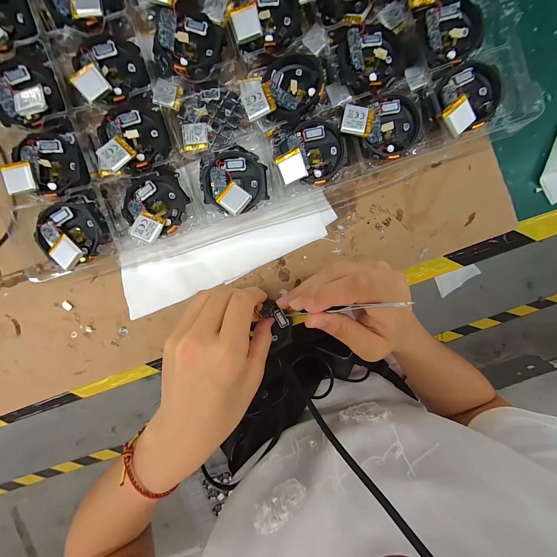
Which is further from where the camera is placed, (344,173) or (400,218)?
(400,218)

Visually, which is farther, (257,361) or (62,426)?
(62,426)

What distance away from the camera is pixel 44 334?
0.789ft

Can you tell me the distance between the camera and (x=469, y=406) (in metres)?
0.283

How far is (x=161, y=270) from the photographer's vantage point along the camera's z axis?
237 millimetres

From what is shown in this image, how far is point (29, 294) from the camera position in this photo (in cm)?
24.0

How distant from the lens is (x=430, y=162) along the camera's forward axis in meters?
0.238

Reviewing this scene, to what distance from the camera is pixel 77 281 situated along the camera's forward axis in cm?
24.0

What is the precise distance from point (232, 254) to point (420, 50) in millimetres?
233

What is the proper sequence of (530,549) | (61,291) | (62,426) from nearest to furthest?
(530,549), (61,291), (62,426)

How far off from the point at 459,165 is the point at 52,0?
369 mm

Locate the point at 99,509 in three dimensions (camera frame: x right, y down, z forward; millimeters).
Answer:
(-167, 216, 233)

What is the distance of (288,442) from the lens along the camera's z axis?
0.946ft

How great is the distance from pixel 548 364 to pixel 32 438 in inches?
82.88

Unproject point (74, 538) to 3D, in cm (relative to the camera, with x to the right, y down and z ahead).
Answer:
(-18.1, 23.0, 22.2)

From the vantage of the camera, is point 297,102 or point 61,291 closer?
point 297,102

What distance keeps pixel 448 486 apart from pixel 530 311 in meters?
1.292

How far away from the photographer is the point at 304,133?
0.205m

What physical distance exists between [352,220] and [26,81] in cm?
29.7

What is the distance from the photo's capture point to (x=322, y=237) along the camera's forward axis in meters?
0.242

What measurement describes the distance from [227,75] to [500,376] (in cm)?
136.5

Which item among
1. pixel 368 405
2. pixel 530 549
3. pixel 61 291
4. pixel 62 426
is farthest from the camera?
pixel 62 426

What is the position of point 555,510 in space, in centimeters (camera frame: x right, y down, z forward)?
(17.7, 14.8, 16.0)
